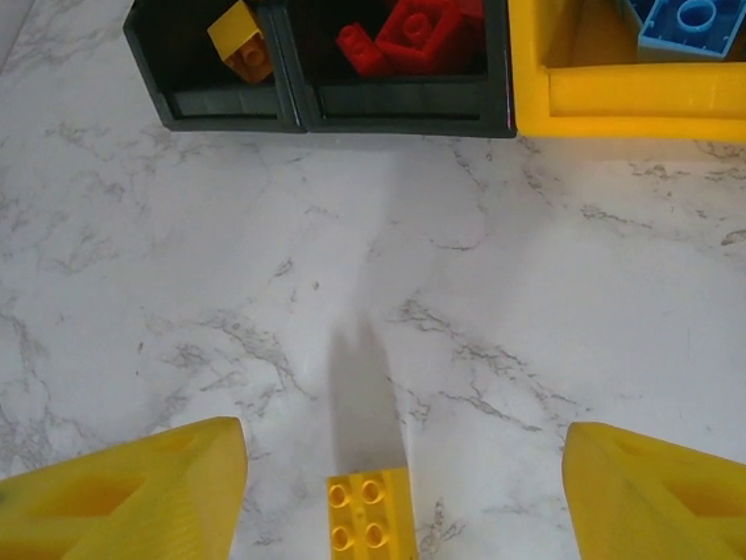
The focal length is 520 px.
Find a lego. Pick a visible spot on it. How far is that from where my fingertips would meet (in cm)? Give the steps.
Where the fingertips would meet: pixel (405, 448), depth ≈ 9.3 cm
Lego: pixel (369, 525), depth ≈ 20.8 cm
Forward = object depth - fingertip depth = 20.8 - 9.3 = 11.5 cm
Right of the fingertips ≈ -1.4 cm
Down from the fingertips ≈ 7.6 cm
Straight-line distance = √(forward² + right² + down²) = √(11.5² + (-1.4)² + 7.6²) = 13.9 cm
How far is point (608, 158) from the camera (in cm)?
23.8
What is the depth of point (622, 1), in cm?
23.2
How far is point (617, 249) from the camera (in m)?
0.224
